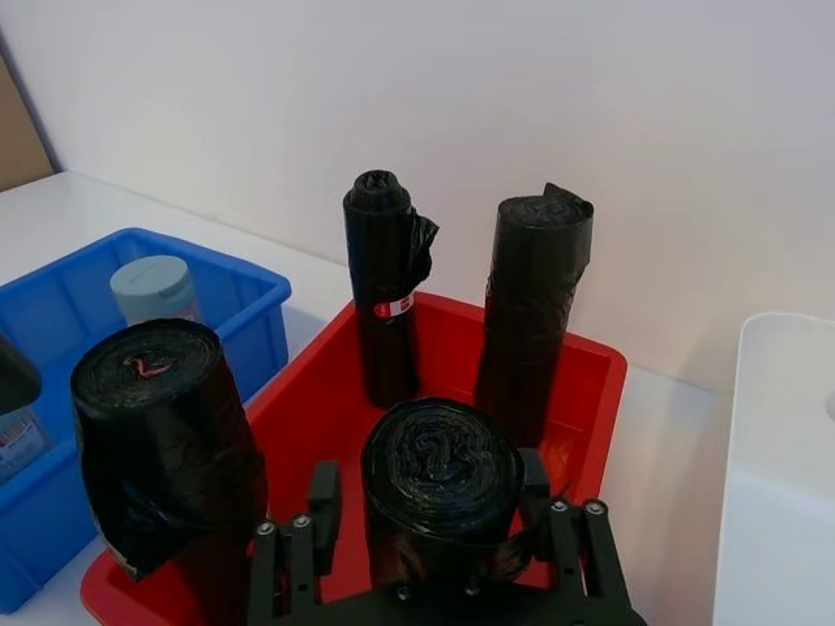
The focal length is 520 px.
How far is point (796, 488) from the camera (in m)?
0.30
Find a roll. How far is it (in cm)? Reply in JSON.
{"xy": [172, 462], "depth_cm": 16.3}
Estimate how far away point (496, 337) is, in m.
0.28
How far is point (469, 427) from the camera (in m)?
0.15
